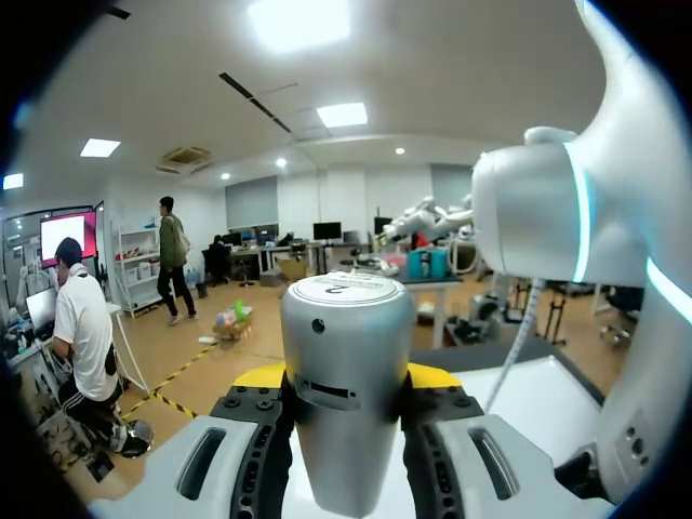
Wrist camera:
In terms of distance from the camera, does the point at x=254, y=174 exceed the point at x=207, y=140? -> Yep
Between the point at x=388, y=191 and the point at x=183, y=327, which is nearer the lens? -> The point at x=183, y=327
I want to know how far the point at x=391, y=156 is from the camera. -> 4.20 meters
is the point at x=317, y=243 further away than 11 meters from cam -> Nope
the depth at the point at x=436, y=123? -> 2.81 meters
